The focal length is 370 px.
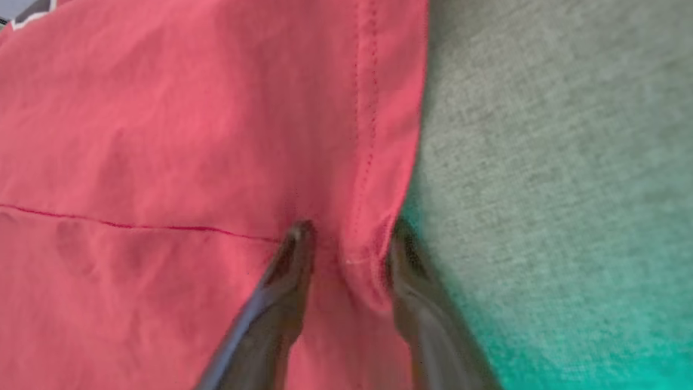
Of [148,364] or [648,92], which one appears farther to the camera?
[148,364]

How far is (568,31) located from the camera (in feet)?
0.230

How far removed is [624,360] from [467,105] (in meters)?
0.056

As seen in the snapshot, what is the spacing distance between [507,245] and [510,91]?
0.031 meters

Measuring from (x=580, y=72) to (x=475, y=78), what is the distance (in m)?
0.020

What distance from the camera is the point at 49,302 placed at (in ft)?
0.482

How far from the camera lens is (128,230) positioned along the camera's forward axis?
125mm

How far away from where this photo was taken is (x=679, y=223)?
58 mm

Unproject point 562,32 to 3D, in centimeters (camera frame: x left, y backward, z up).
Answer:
(-4.1, -7.1, 3.1)

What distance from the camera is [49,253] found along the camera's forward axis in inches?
5.59

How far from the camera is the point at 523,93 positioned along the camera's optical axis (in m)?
0.074

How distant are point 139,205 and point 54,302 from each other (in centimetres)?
6.4

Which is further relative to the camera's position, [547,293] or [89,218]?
[89,218]

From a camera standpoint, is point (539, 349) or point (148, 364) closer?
point (539, 349)

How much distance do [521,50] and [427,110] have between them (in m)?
0.024

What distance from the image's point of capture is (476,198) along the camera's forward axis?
7.8 centimetres

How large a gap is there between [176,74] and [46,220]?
8.0cm

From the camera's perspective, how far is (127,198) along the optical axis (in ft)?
0.413

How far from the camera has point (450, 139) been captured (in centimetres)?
8.3

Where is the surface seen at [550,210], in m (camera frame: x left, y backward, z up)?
(-0.038, -0.069, -0.003)

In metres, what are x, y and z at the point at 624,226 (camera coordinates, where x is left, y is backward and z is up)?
(-0.047, -0.062, -0.005)
